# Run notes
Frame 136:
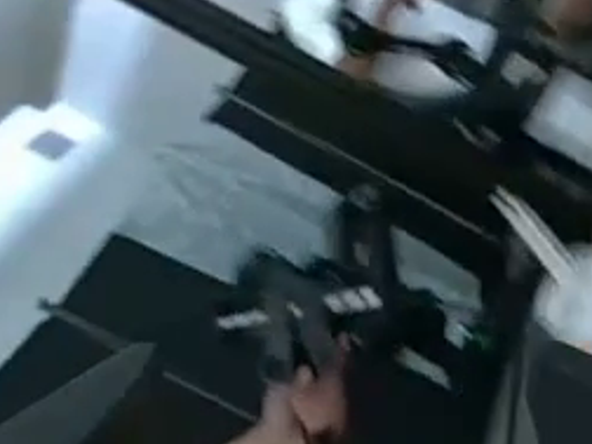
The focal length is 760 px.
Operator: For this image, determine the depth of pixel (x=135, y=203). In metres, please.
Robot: 3.00
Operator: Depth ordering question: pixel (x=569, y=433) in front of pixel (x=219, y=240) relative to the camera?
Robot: yes
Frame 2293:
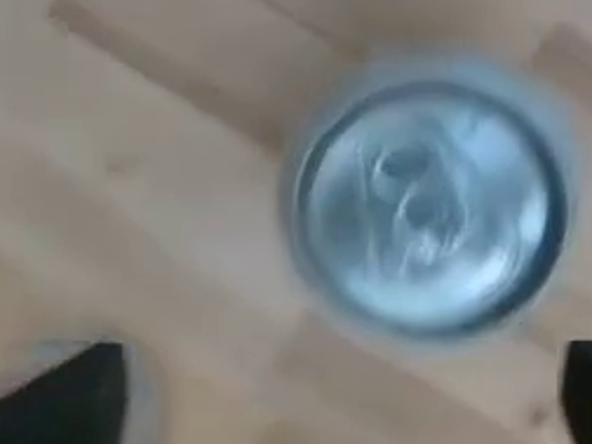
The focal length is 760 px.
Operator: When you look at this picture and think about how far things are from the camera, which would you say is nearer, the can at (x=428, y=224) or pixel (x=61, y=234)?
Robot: can at (x=428, y=224)
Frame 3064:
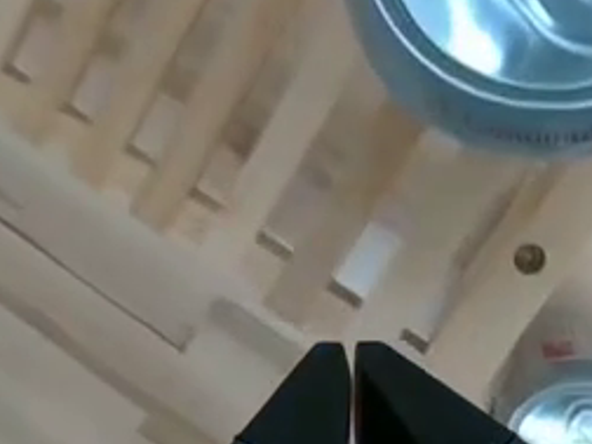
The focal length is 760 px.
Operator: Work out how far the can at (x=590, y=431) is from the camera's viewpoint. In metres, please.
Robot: 0.26
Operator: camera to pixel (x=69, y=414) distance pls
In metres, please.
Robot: 0.46
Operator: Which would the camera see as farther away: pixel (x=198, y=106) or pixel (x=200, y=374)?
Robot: pixel (x=200, y=374)
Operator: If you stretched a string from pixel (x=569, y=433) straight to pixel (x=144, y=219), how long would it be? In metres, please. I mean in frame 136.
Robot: 2.95
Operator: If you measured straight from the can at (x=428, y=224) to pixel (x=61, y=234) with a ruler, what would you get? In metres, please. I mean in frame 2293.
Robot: 0.18
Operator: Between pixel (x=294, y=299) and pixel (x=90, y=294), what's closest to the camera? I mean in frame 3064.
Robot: pixel (x=294, y=299)
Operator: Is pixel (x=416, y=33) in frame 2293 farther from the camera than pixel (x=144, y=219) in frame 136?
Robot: no
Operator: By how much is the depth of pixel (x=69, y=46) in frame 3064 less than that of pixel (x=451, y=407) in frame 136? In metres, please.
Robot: 3.04
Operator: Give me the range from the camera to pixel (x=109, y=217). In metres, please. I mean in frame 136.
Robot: 2.98
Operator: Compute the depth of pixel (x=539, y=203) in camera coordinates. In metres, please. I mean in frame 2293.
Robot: 0.15
